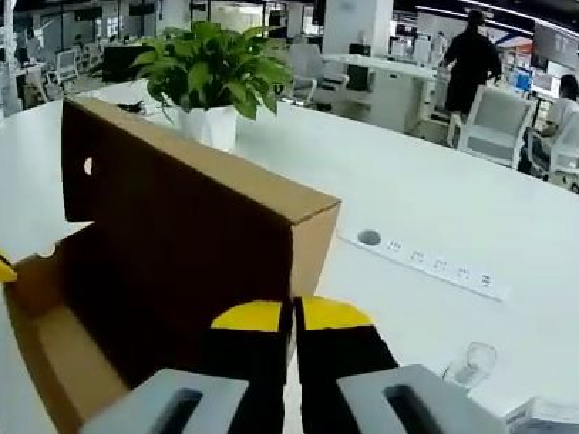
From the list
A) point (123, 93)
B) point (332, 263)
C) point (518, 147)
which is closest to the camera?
point (332, 263)

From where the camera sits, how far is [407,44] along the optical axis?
4691 mm

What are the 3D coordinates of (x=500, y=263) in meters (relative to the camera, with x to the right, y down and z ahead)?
(0.368, 0.100, 0.433)

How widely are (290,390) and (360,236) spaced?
0.29 m

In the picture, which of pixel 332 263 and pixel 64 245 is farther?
pixel 332 263

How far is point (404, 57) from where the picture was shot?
4.67m

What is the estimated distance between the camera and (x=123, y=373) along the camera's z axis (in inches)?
10.37

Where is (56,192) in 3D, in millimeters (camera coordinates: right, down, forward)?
(-519, -28, 521)

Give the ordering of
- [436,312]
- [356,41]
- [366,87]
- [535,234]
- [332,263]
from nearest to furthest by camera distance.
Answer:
[436,312] → [332,263] → [535,234] → [366,87] → [356,41]

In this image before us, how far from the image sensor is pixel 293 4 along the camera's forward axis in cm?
487.5

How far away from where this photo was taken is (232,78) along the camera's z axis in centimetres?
60.0

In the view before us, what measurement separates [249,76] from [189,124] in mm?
180

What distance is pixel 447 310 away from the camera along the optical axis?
14.33 inches

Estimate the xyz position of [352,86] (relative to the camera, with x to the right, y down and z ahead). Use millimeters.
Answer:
(896, -1833, 3891)

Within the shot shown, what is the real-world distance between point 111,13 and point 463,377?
7505 mm

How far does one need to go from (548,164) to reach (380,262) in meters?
2.31

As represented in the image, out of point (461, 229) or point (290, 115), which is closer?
point (461, 229)

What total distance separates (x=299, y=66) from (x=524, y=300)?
312.2 cm

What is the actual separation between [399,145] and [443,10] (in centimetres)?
604.0

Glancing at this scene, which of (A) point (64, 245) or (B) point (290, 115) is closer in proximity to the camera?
(A) point (64, 245)

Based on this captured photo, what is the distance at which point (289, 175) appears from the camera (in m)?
0.66

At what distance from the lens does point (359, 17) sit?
441.9cm

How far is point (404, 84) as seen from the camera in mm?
2681
